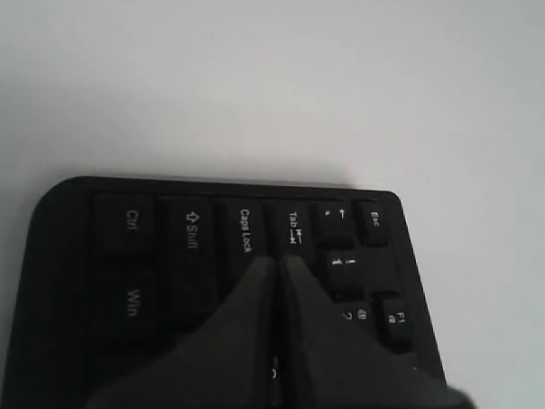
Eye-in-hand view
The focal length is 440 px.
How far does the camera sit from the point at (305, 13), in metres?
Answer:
approx. 0.232 metres
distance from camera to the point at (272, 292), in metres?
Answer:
approx. 0.097 metres
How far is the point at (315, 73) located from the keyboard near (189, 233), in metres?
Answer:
approx. 0.118 metres
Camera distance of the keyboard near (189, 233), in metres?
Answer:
approx. 0.143 metres
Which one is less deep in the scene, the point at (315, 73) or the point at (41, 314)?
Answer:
the point at (41, 314)
